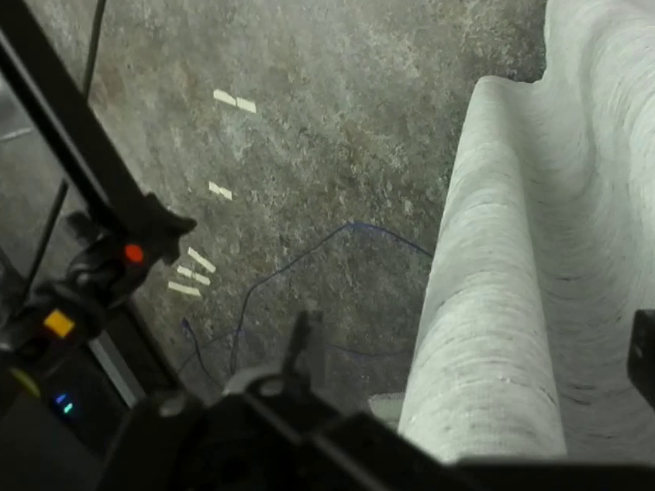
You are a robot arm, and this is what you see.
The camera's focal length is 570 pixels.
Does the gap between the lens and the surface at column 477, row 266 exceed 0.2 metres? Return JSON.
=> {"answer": true}
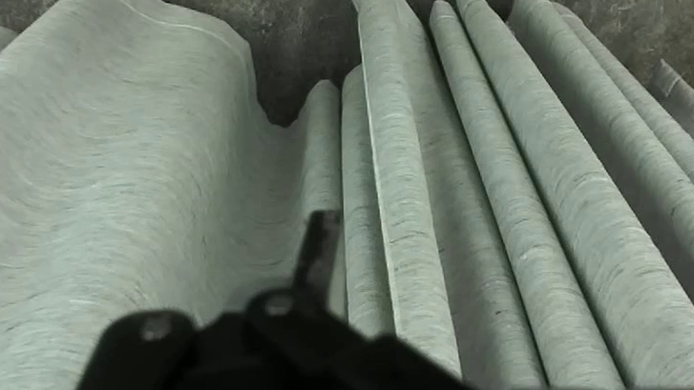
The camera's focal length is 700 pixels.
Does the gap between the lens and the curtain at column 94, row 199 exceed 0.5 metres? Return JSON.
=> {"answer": true}
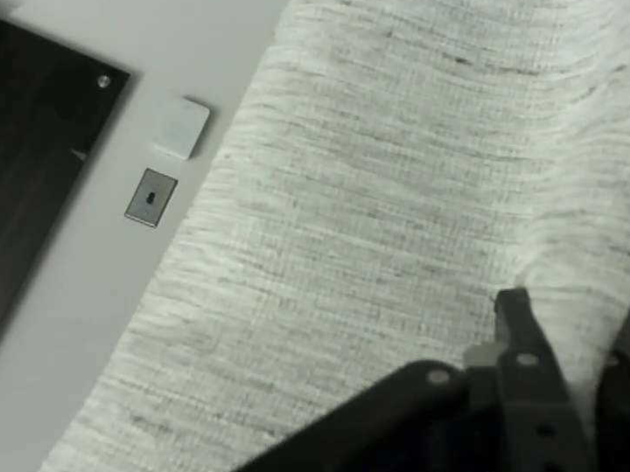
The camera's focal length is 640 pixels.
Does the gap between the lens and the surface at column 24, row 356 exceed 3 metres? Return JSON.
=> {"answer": false}
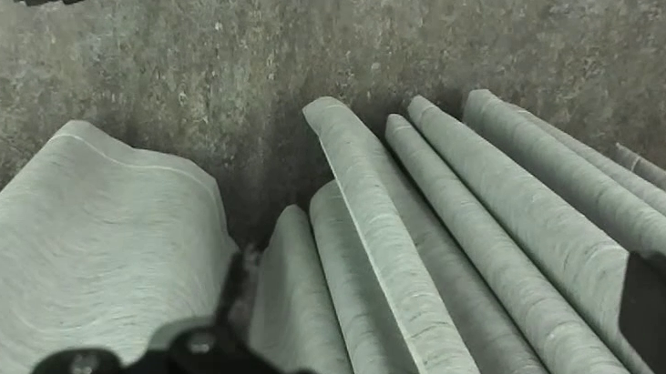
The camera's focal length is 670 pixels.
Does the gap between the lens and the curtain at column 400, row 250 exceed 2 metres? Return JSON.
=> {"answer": false}
